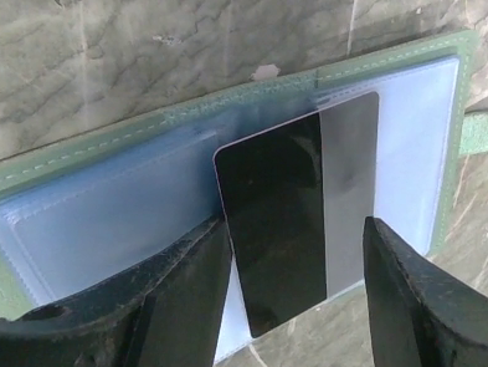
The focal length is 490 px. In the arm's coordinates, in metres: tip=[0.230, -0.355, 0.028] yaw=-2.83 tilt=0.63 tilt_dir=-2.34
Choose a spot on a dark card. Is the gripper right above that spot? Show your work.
Dark card: pixel (292, 214)
Going straight down, the gripper lands at: (302, 210)
Gap right in the image: about -0.003 m
Gap up in the image: about -0.001 m
Image right, in the arm's axes = (cos(yaw), sin(yaw)) = (cos(-2.83), sin(-2.83)) = (-0.952, -0.307)
Image up, in the arm's axes = (-sin(yaw), cos(yaw)) = (0.307, -0.952)
Move = gap right * image right + gap up * image up = -0.003 * (-0.952, -0.307) + (-0.001) * (0.307, -0.952) = (0.003, 0.002) m
New position = tip + move = (0.230, -0.355) + (0.003, 0.002) = (0.233, -0.353) m
Length of the move = sqrt(0.003^2 + 0.002^2) = 0.004 m
Lined up (within 0.02 m)? 0.004 < 0.02, so yes
